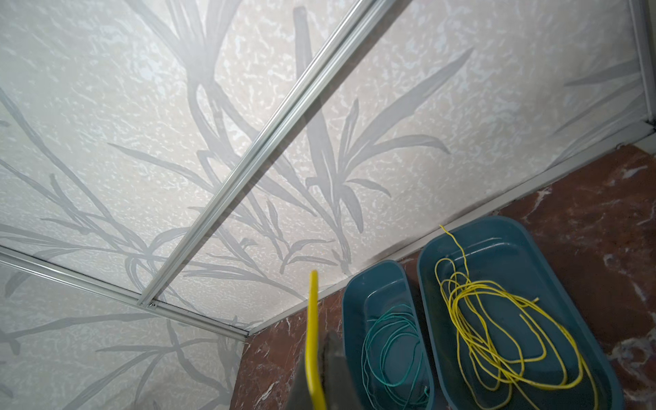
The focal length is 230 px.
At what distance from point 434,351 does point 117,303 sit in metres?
0.942

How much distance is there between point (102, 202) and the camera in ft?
1.708

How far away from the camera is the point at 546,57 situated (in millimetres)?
306

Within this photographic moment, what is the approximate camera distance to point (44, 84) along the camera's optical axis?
35.8cm

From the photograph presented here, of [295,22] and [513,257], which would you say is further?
[513,257]

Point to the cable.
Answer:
(311, 320)

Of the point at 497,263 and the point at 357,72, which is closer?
the point at 357,72

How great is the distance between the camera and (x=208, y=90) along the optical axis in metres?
0.354

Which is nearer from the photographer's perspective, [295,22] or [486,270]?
[295,22]

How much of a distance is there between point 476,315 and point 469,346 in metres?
0.049

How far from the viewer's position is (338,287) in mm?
667

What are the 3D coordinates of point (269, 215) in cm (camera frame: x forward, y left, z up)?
(52.7, 11.4, -1.9)

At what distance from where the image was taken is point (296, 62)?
1.065 feet

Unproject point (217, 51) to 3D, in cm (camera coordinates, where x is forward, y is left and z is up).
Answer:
(32.1, 14.2, 20.2)

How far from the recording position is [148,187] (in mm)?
488

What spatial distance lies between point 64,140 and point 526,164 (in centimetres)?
83.2

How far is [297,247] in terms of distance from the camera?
59.8 cm

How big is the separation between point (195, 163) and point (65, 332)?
674mm
